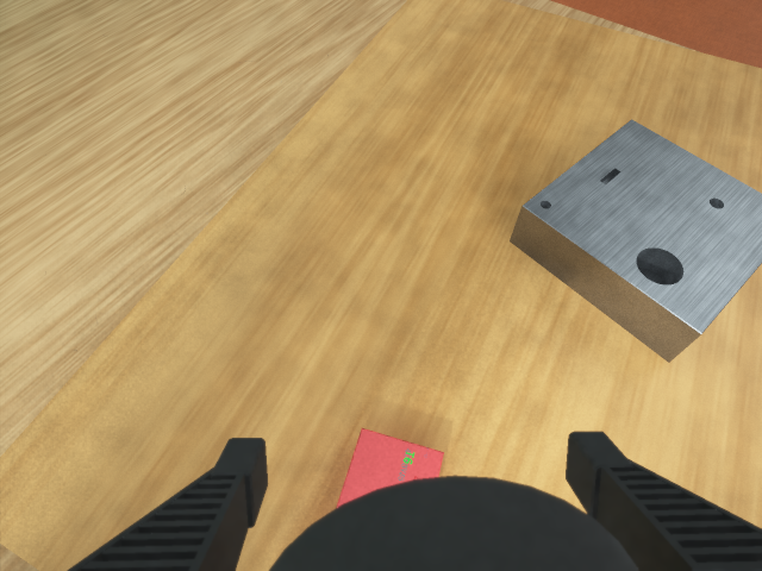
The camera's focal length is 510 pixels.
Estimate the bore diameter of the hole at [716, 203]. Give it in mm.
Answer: roughly 9 mm
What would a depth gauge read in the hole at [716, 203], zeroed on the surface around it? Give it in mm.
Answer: roughly 4 mm
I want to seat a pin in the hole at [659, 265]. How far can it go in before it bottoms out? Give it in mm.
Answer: roughly 21 mm
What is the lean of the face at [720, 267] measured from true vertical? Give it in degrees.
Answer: roughly 90°
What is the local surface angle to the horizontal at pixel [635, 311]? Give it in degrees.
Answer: roughly 90°
